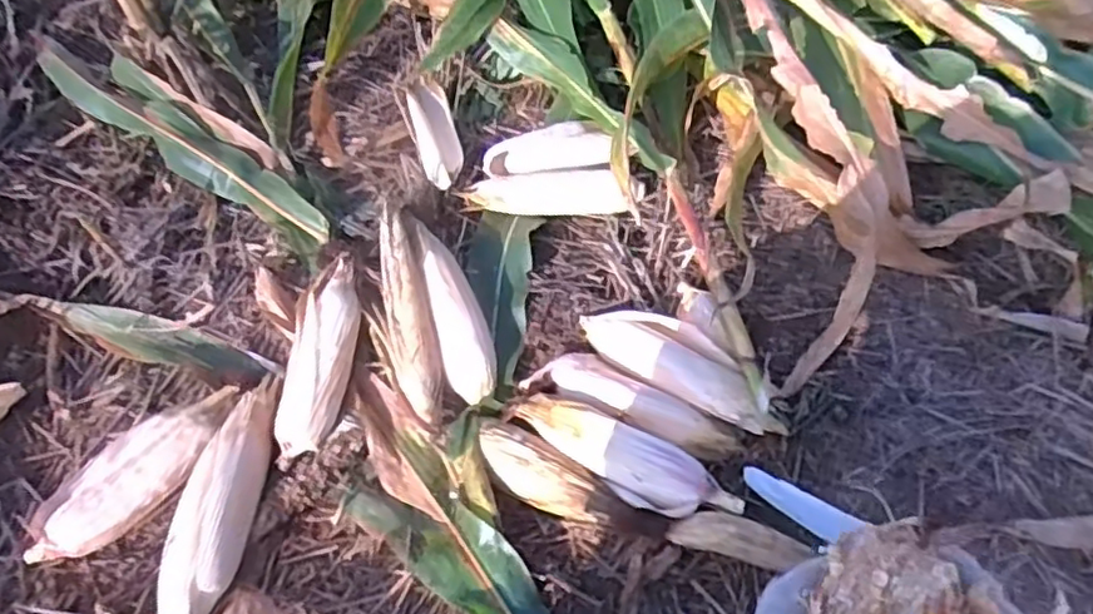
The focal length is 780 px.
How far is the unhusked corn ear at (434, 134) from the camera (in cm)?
109.8
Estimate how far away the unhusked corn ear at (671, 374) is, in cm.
89.3
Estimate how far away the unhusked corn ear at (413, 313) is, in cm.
90.5
